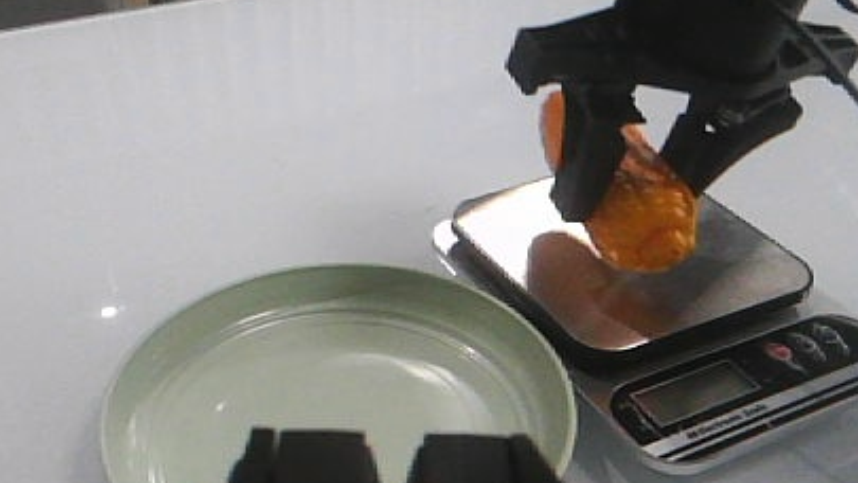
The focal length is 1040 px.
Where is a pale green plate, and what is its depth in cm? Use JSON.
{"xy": [221, 418], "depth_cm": 45.3}
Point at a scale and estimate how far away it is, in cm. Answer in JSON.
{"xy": [753, 259], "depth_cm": 50.5}
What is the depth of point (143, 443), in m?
0.43
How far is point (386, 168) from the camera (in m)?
0.66
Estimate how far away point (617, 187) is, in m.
0.46
